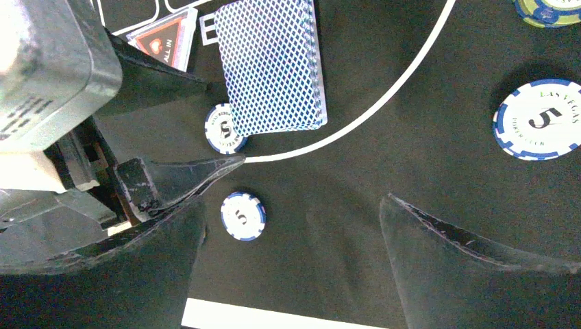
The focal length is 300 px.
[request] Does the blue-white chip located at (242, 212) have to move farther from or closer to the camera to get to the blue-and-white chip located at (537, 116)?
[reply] Closer
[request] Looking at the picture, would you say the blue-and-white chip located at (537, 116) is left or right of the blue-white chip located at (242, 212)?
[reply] Right
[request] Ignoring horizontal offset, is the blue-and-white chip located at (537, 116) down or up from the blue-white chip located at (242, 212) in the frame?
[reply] Up
